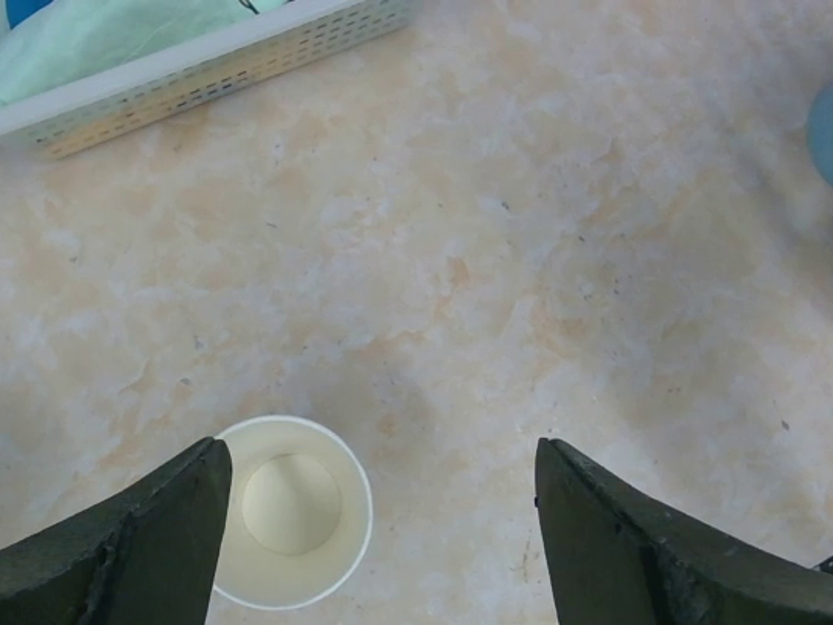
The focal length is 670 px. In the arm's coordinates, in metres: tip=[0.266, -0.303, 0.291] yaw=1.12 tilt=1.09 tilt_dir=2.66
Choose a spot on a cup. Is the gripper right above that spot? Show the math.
Cup: pixel (299, 526)
Going straight down, the gripper lands at: (357, 490)
Offset right in the image ≈ -0.032 m
Offset up in the image ≈ -0.019 m
Image right, in the arm's axes = (cos(yaw), sin(yaw)) = (cos(1.12), sin(1.12)) = (0.436, 0.900)
Image up, in the arm's axes = (-sin(yaw), cos(yaw)) = (-0.900, 0.436)
Move = offset right × image right + offset up × image up = -0.032 × (0.436, 0.900) + (-0.019) × (-0.900, 0.436) = (0.003, -0.037) m
New position = tip + move = (0.266, -0.303) + (0.003, -0.037) = (0.269, -0.340) m
Length of the move = √(0.003² + (-0.037)²) = 0.037 m
Lined up (within 0.02 m)? 0.037 ≥ 0.02, so no
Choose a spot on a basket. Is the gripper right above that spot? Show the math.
Basket: pixel (217, 53)
Going straight down, the gripper lands at: (357, 490)
Offset right in the image ≈ -0.077 m
Offset up in the image ≈ 0.227 m
Image right, in the arm's axes = (cos(yaw), sin(yaw)) = (cos(1.12), sin(1.12)) = (0.436, 0.900)
Image up, in the arm's axes = (-sin(yaw), cos(yaw)) = (-0.900, 0.436)
Move = offset right × image right + offset up × image up = -0.077 × (0.436, 0.900) + 0.227 × (-0.900, 0.436) = (-0.238, 0.030) m
New position = tip + move = (0.266, -0.303) + (-0.238, 0.030) = (0.028, -0.273) m
Length of the move = √((-0.238)² + 0.030²) = 0.240 m
Lined up (within 0.02 m)? 0.240 ≥ 0.02, so no
